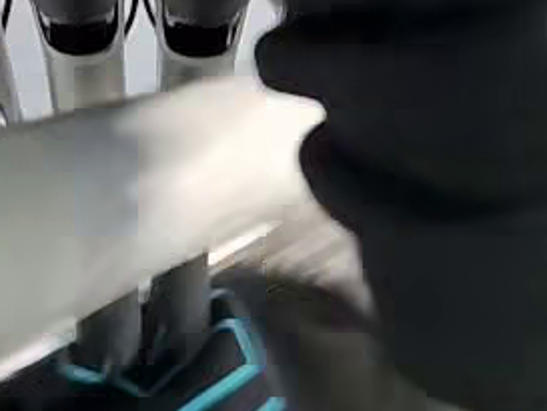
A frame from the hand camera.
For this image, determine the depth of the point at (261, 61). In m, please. approx. 0.073 meters
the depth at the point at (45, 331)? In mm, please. approx. 91 millimeters
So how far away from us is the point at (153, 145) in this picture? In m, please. approx. 0.101 meters
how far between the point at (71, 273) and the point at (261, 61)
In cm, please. approx. 4.2 centimeters
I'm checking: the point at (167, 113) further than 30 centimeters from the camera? no
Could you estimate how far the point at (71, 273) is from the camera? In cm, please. approx. 8.9 centimeters
